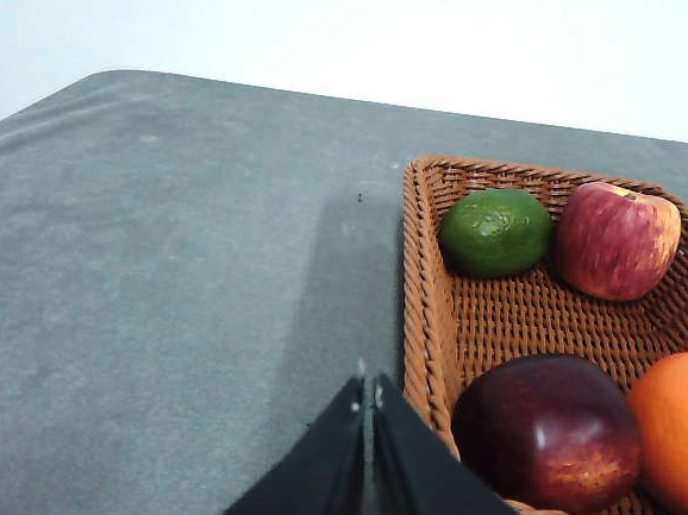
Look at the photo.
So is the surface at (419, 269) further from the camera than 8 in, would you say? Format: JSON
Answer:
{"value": true}
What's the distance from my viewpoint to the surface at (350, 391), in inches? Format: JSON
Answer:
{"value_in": 4.5}
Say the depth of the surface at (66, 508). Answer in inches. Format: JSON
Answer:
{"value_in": 8.5}
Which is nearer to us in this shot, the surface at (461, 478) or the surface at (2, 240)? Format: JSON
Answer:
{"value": "surface at (461, 478)"}
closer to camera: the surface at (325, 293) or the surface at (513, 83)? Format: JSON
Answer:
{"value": "surface at (325, 293)"}
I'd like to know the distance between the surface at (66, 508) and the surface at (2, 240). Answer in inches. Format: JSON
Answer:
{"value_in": 8.7}
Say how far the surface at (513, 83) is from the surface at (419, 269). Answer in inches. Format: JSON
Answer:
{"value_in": 20.0}
